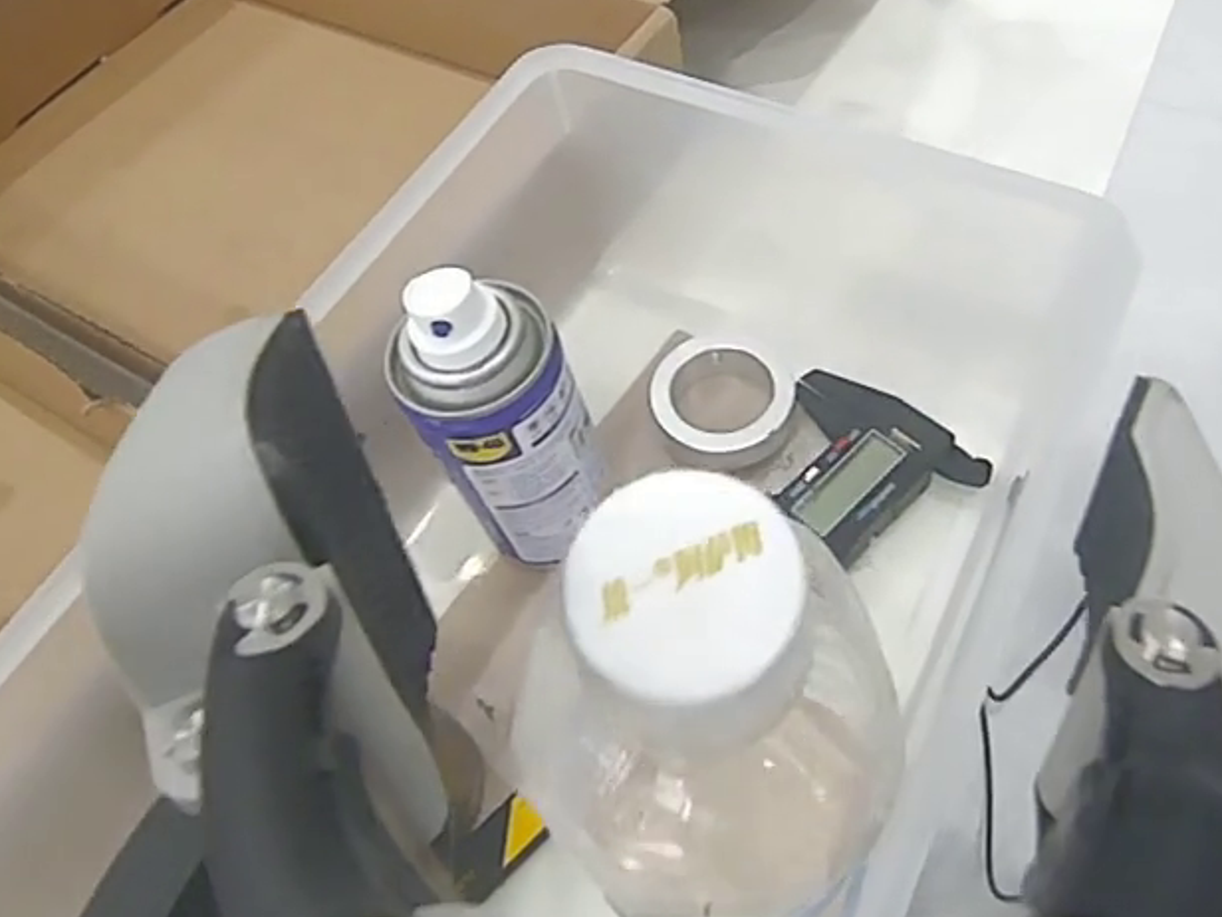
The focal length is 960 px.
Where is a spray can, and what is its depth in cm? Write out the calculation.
Location: (479, 376)
Edge pixels: (436, 455), (565, 365)
Apparent size = √((565 - 436)² + (455 - 365)²) = 157 px
True size ≈ 4.0 cm
Distance = focal length · true size / apparent size = 960 · 4.0 / 157 = 24.5 cm
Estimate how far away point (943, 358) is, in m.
0.344
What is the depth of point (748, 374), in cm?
33.5
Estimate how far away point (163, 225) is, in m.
0.415
